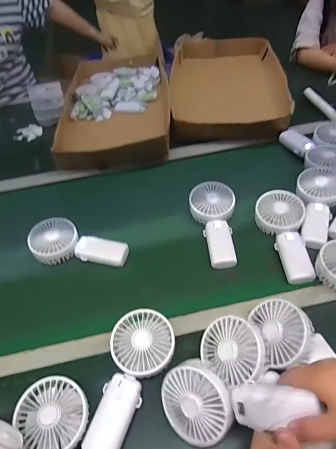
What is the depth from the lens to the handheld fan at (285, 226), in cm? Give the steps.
Edges: (276, 189), (291, 284)
Physical size parallel to the image plane ~ 17.5 cm
Apparent size = sqrt((291 - 276)**2 + (284 - 189)**2) = 96 px
Focal length ~ 340 px
Distance = focal length * physical size / apparent size = 340 * 17.5 / 96 = 62.0 cm
